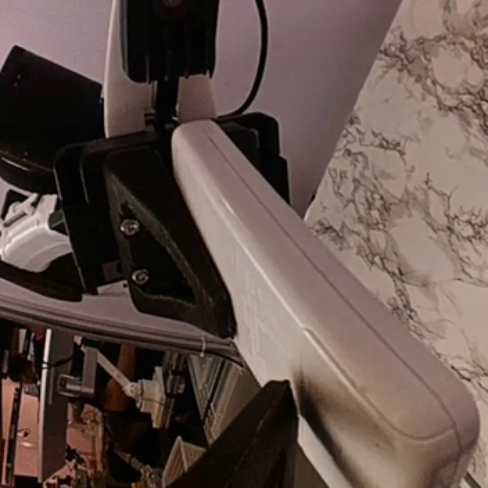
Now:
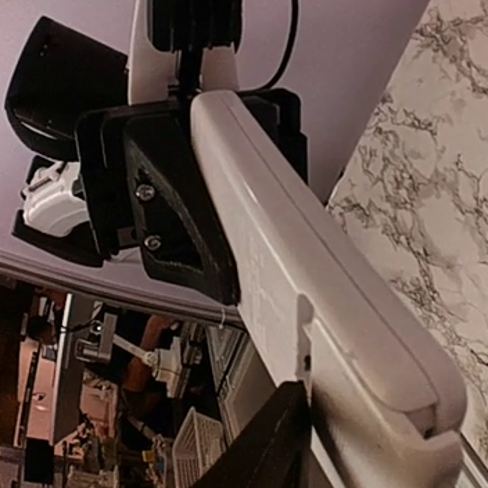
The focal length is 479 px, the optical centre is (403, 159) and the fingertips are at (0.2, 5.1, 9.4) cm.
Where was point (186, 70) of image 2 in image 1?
[162, 99]
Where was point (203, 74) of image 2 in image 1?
[179, 103]
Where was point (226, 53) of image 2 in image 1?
[202, 80]
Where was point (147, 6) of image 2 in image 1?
[121, 36]
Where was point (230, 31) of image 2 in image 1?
[206, 59]
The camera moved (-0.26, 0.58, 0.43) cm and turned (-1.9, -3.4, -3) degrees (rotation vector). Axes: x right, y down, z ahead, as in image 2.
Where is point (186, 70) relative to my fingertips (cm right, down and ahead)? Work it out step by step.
Match in image 1: (162, 99)
Lens distortion: too large to triangulate
Depth by eye ≈ 18.0 cm
Right of the camera ≈ -8.9 cm
Down from the camera ≈ -3.6 cm
From the fingertips = (right, down, depth) - fingertips = (-8.9, -3.6, 18.0) - (0.2, 5.1, 9.4) = (-9.1, -8.7, 8.6) cm
If I closed now, would that point be between the fingertips? no
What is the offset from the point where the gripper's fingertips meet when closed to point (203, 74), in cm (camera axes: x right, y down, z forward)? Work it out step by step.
Match in image 1: (179, 103)
Lens distortion: too large to triangulate
Depth by eye ≈ 18.4 cm
Right of the camera ≈ -8.3 cm
Down from the camera ≈ -3.5 cm
From the fingertips = (right, down, depth) - fingertips = (-8.3, -3.5, 18.4) - (0.2, 5.1, 9.4) = (-8.5, -8.6, 9.0) cm
If I closed now, would that point be between the fingertips? no
